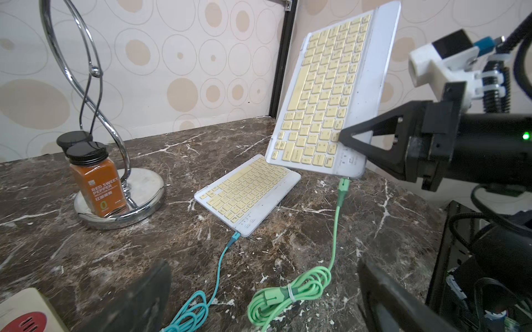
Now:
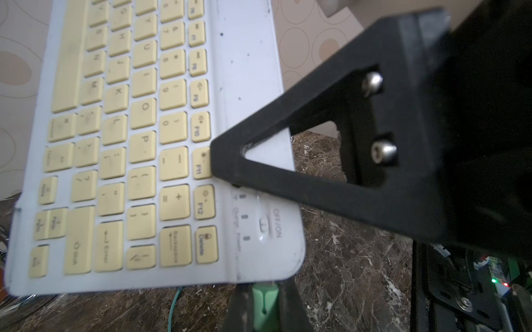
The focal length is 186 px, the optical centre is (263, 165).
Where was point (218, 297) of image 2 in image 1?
[256, 262]
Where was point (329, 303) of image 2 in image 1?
[345, 298]
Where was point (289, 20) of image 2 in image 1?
hidden
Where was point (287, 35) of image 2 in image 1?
hidden
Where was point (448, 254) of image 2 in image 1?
[464, 297]
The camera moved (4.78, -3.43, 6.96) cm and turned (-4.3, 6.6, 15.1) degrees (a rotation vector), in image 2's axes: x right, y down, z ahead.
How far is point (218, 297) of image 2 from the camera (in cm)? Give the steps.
Match in image 1: (256, 262)
Lens distortion: small, but non-square pixels can throw off triangulation
Depth ≈ 24.5 cm
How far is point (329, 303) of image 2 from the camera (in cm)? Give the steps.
Match in image 1: (345, 298)
Lens distortion: small, but non-square pixels can throw off triangulation
Depth ≈ 23.9 cm
